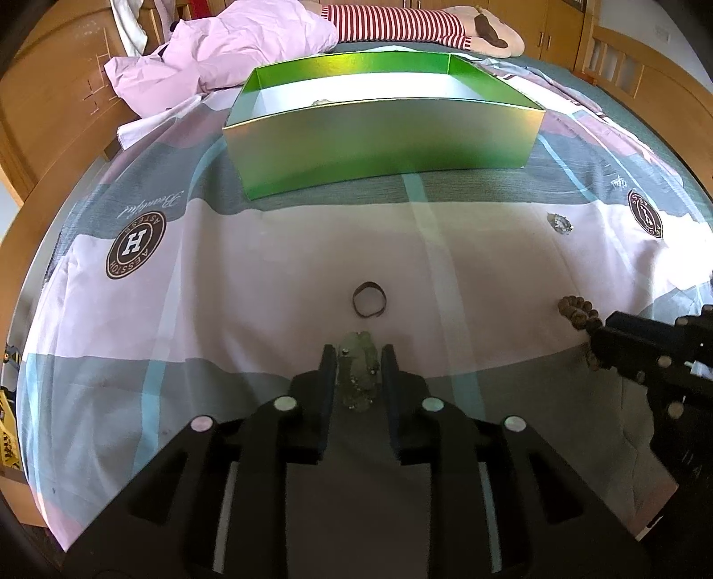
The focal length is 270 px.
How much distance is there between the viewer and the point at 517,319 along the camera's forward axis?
149mm

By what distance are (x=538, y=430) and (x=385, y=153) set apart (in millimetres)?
220

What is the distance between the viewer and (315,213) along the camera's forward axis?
0.658 feet

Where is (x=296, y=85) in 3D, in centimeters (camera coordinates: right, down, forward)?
(-8.1, -26.3, 28.9)

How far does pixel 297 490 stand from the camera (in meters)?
0.104

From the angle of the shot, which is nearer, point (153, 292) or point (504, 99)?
point (153, 292)

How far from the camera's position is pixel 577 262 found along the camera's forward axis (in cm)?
16.9

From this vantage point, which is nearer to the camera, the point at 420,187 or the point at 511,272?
the point at 511,272

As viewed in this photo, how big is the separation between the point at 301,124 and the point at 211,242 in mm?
108

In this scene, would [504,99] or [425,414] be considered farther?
[504,99]

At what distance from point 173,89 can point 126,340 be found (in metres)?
0.428

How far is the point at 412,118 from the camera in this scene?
175mm

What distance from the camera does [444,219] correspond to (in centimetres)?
19.4

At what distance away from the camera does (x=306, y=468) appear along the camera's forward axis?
111 millimetres

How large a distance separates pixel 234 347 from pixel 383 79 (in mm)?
371

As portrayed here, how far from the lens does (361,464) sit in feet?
0.367

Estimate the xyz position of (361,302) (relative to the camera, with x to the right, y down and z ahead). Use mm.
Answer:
(3, 11, 160)

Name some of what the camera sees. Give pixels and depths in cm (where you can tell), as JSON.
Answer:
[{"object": "silver sparkly bracelet", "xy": [559, 222]}, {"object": "pale green bead bracelet", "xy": [357, 374]}, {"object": "dark ring", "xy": [369, 299]}, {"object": "striped plush toy", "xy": [424, 22]}, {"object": "patterned bedspread", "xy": [222, 290], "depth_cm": 16.5}, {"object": "crumpled pink sheet", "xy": [232, 48]}]
